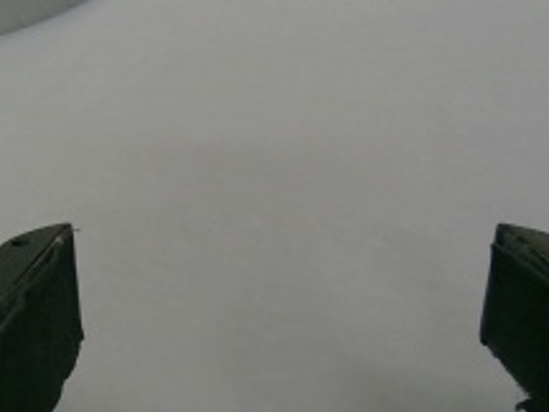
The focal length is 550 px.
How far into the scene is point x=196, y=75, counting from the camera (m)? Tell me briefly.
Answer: Along the camera's viewing axis, point x=196, y=75 is 0.193m out.
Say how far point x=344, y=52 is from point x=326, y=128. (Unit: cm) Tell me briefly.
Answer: The actual distance between point x=344, y=52 and point x=326, y=128 is close to 3.8cm.
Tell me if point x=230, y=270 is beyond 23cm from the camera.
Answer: No.
